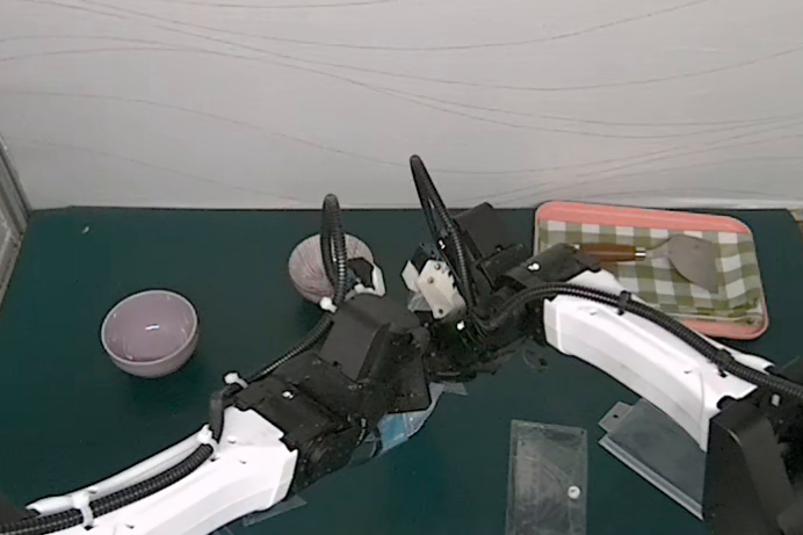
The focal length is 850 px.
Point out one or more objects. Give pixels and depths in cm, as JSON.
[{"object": "wooden handled metal scraper", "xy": [694, 258], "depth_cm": 117.5}, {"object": "plain lilac bowl", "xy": [151, 332], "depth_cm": 107.0}]
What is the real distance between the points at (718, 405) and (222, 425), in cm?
33.4
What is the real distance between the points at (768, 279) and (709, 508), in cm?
65.8
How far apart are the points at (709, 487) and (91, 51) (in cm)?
87.1
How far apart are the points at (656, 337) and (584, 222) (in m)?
0.616
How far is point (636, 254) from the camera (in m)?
1.163
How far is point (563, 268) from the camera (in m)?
0.714
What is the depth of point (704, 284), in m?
1.157
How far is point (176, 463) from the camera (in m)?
0.528
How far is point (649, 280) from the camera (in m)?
1.155
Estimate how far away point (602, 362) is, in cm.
65.9
